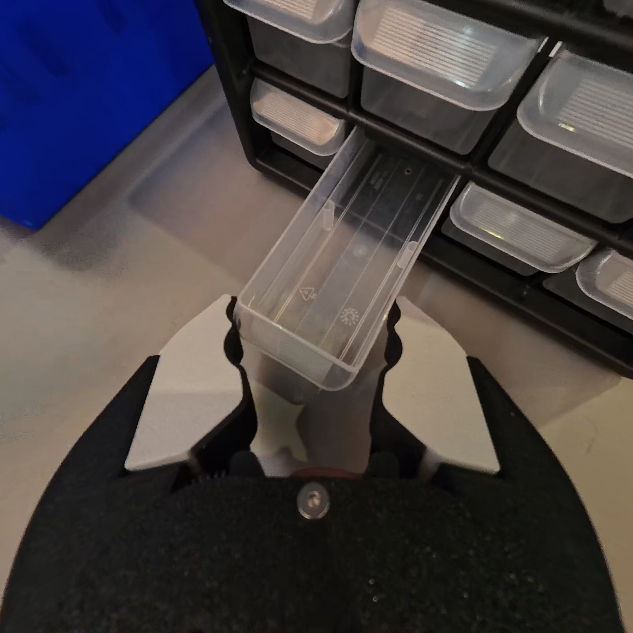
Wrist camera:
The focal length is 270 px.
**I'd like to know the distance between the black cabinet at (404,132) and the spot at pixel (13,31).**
0.194 metres

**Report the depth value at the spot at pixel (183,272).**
0.175 metres

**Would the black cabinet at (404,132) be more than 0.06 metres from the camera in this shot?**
Yes

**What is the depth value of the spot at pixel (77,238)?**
0.184 metres

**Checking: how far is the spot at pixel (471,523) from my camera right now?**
0.046 metres

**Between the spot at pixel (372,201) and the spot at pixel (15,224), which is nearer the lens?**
The spot at pixel (372,201)

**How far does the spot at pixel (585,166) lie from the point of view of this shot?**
0.089 metres

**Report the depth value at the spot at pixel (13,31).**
0.128 metres

